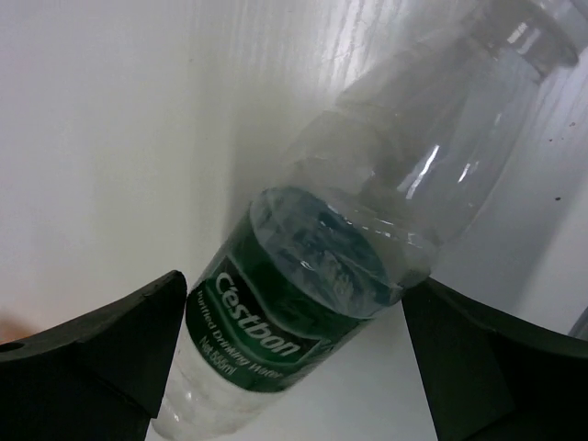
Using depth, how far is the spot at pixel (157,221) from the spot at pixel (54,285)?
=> around 3.9 in
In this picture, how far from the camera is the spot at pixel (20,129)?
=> around 7.1 in
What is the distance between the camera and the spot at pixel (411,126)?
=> around 5.5 in
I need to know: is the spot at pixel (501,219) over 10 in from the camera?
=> nope
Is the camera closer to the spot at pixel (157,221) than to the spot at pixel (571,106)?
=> nope
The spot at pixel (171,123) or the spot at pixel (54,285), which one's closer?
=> the spot at pixel (171,123)
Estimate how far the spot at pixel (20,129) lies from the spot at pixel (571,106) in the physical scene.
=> around 9.6 in
